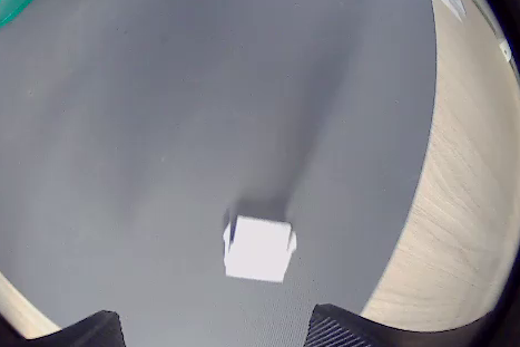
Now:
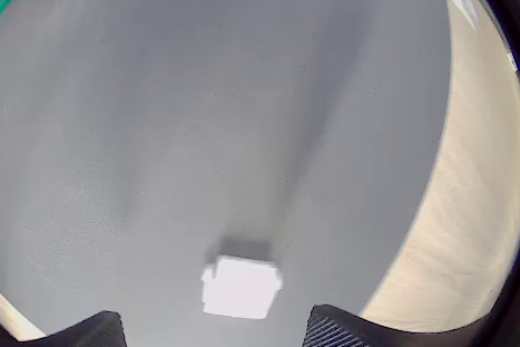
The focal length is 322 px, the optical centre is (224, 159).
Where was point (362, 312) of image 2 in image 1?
[375, 287]
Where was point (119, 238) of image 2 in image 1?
[140, 204]
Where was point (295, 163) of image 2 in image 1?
[302, 131]
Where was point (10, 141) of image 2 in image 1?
[35, 120]
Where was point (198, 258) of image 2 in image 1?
[217, 221]
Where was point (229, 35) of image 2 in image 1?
[240, 26]
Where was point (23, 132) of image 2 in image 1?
[49, 111]
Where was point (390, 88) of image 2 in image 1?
[381, 69]
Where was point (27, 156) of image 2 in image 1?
[51, 133]
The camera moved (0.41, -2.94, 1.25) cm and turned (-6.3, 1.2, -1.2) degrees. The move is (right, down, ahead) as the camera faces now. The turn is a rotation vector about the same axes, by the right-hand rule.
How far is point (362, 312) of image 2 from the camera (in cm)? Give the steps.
Same point in image 1: (375, 287)
Lens distortion: too large to triangulate
Depth by eye ≈ 13.0 cm
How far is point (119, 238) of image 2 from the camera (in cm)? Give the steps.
Same point in image 1: (140, 204)
Lens distortion: too large to triangulate
Depth by eye ≈ 12.5 cm
